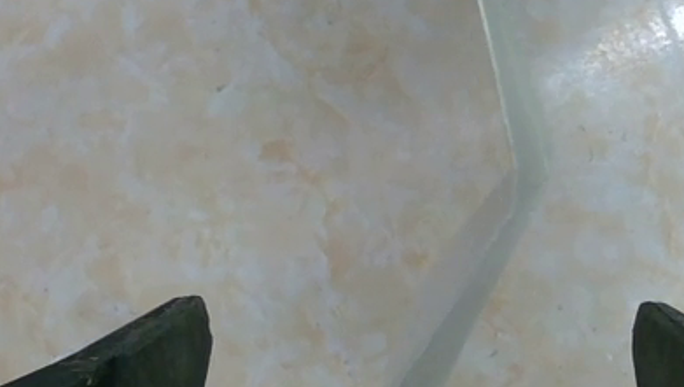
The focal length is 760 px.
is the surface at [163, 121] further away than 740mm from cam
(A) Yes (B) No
B
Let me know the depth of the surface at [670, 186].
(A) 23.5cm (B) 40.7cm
B
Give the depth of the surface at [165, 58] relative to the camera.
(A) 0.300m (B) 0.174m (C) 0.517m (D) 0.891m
C
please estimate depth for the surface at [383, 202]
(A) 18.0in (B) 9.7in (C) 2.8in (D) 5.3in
A
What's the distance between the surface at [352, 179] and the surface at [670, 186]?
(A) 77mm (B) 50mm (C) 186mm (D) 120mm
C
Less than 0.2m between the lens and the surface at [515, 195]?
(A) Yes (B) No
B
